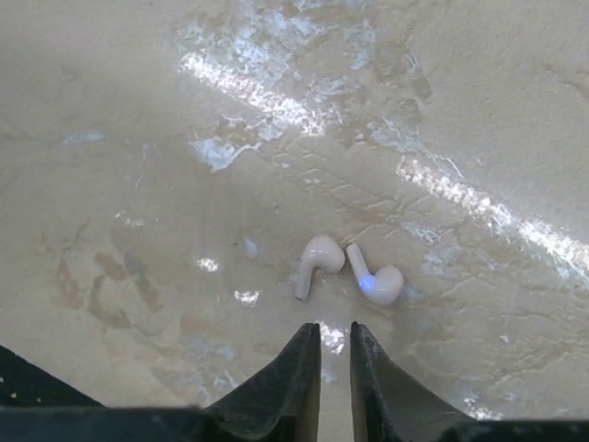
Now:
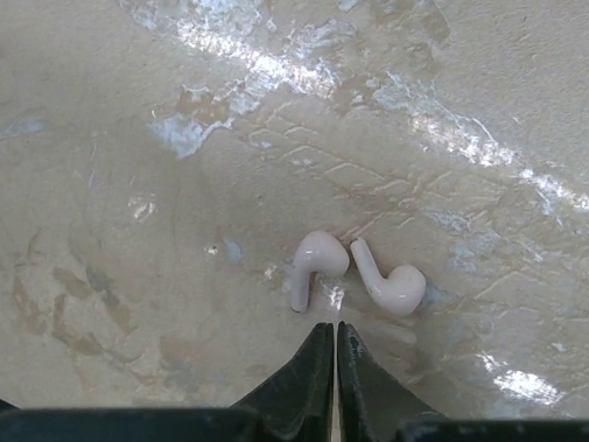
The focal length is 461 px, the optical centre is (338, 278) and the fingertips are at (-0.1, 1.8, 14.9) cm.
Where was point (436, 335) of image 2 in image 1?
[410, 324]
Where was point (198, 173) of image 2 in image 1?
[228, 183]
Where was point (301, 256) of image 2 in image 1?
[307, 254]
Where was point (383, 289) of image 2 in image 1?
[370, 285]
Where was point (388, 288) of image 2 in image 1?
[374, 284]
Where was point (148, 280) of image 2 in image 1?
[177, 267]
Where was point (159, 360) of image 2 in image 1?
[178, 335]
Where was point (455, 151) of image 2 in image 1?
[432, 181]
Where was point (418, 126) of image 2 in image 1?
[404, 160]
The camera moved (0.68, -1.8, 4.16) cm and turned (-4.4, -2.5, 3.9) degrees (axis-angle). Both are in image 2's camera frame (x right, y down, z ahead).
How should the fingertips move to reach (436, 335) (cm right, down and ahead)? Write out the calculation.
In image 1: (410, 324)
Lens distortion: small
With the camera's turn undone = (410, 324) rotated by (4.4, 2.5, -3.9) degrees = (432, 283)
Disparity in y = 283 - 335 = -52 px
Pixels from centre = 283 - 278 = 5 px
Depth = (focal length * move down - pixels from centre * move ahead) / disparity = (461 * (-1.8) - 5 * 4.16) / (-52) = (-829.8 - 20.8) / (-52) = -850.6 / (-52) = 16.4 cm
Right of the camera = (x - centre x) * depth / focal length = (436 - 338) * 16.4 / 461 = 3.5 cm
Down from the camera = (y - centre y) * depth / focal length = (335 - 278) * 16.4 / 461 = 2.0 cm
Offset = (right, down, depth) - fingertips = (3.5, 2.0, 16.4) - (-0.1, 1.8, 14.9) = (3.6, 0.2, 1.5) cm
Would the fingertips close on that exact spot? maybe
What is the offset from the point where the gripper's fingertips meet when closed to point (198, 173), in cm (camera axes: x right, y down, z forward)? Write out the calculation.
In image 1: (228, 183)
Lens distortion: small
With the camera's turn undone = (228, 183) rotated by (4.4, 2.5, -3.9) degrees = (240, 154)
Disparity in x = 240 - 198 = 42 px
Pixels from centre = 240 - 338 = -98 px
Depth = (focal length * move right - pixels from centre * move ahead) / disparity = (461 * 0.68 - (-98) * 4.16) / 42 = (313.48 - (-407.68)) / 42 = 721.16 / 42 = 17.2 cm
Right of the camera = (x - centre x) * depth / focal length = (198 - 338) * 17.2 / 461 = -5.2 cm
Down from the camera = (y - centre y) * depth / focal length = (173 - 278) * 17.2 / 461 = -3.9 cm
Offset = (right, down, depth) - fingertips = (-5.2, -3.9, 17.2) - (-0.1, 1.8, 14.9) = (-5.1, -5.7, 2.3) cm
Would the fingertips close on that exact spot? no
